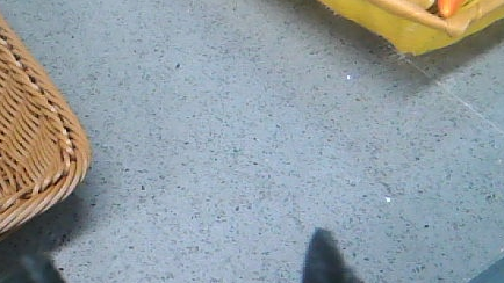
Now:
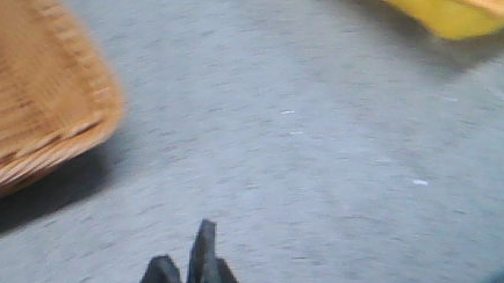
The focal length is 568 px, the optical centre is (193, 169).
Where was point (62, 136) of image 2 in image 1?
[31, 192]
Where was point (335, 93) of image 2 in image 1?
[302, 117]
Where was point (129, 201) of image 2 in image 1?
[105, 243]
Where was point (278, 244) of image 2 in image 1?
[251, 275]
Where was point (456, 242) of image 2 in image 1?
[425, 260]
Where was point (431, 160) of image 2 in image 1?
[399, 178]
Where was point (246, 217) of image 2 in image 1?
[219, 250]
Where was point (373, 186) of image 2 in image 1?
[342, 208]
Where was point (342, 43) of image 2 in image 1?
[308, 65]
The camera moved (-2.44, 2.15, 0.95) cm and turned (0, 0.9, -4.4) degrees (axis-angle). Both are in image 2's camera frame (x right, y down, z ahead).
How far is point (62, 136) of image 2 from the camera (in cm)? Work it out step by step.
In image 1: (31, 192)
Lens distortion: small
Without the rotation = (31, 192) rotated by (0, -0.9, 4.4) degrees = (20, 179)
Disparity in y = 179 - 136 = 43 px
Pixels from centre = 179 - 169 = 10 px
Depth = (focal length × move down - pixels from centre × move ahead) / disparity = (568 × 2.15 - 10 × 0.95) / 43 = (1221.2 - 9.5) / 43 = 1211.7 / 43 = 28.2 cm
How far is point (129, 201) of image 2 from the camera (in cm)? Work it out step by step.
In image 1: (105, 243)
Lens distortion: small
Without the rotation = (105, 243) rotated by (0, -0.9, 4.4) degrees = (90, 236)
Disparity in x = 90 - 129 = -39 px
Pixels from centre = 90 - 193 = -103 px
Depth = (focal length × move right - pixels from centre × move ahead) / disparity = (568 × (-2.44) - (-103) × 0.95) / (-39) = (-1385.92 - (-97.85)) / (-39) = -1288.07 / (-39) = 33.0 cm
